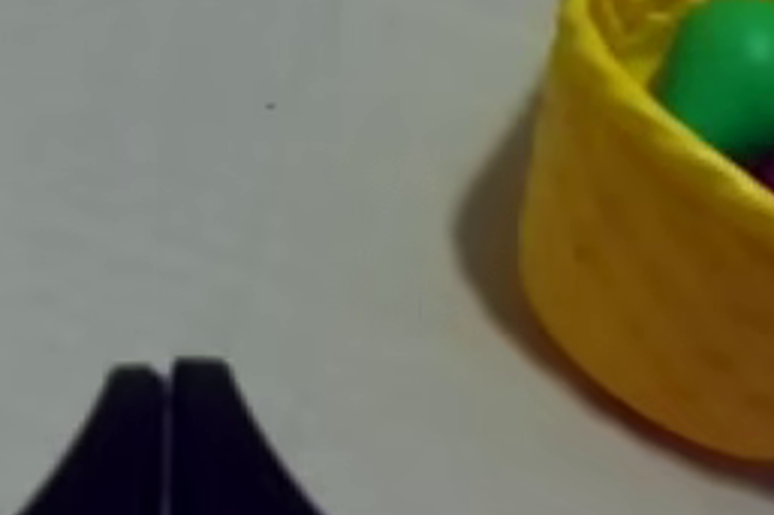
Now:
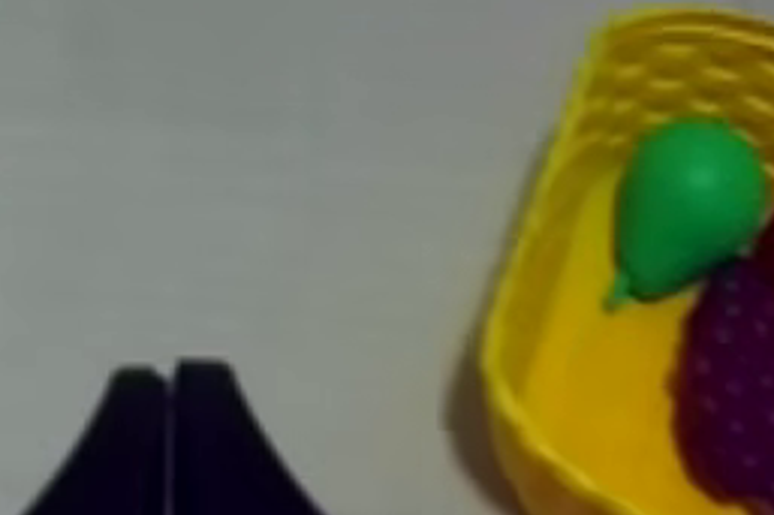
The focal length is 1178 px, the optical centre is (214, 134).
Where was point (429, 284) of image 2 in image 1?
[443, 106]
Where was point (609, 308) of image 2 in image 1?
hidden
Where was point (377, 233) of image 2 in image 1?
[390, 50]
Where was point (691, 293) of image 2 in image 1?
hidden
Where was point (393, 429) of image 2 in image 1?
[390, 224]
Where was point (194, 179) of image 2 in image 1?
out of view
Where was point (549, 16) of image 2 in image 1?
out of view
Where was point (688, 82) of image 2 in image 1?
out of view
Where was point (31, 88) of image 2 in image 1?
out of view
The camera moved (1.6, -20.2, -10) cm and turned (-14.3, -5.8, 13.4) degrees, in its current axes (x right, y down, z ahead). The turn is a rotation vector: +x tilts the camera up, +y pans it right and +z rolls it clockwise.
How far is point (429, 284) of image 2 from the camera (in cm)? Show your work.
Match in image 1: (443, 106)
Lens distortion: small
With the camera's turn undone = (443, 106) rotated by (14.3, 5.8, -13.4) degrees = (533, -270)
Disparity in y = -270 - 284 = -554 px
Pixels from centre = -270 - 134 = -404 px
Depth = (focal length × move down - pixels from centre × move ahead) / disparity = (1178 × (-20.2) - (-404) × (-10)) / (-554) = (-23795.6 - 4040) / (-554) = -27835.6 / (-554) = 50.2 cm
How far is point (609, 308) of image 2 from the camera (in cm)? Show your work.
Match in image 1: hidden, so can't triangulate
Depth by eye ≈ 47.5 cm
